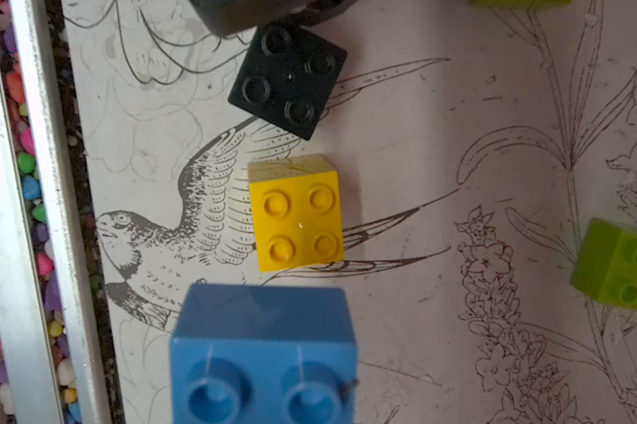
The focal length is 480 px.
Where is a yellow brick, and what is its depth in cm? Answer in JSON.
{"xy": [295, 211], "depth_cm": 17.1}
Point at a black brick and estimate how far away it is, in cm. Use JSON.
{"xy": [287, 80], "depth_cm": 16.4}
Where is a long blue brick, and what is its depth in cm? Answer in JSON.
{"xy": [259, 329], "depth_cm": 8.1}
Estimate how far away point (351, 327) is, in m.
0.08
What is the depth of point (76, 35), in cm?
19.3
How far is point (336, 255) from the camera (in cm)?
17.5
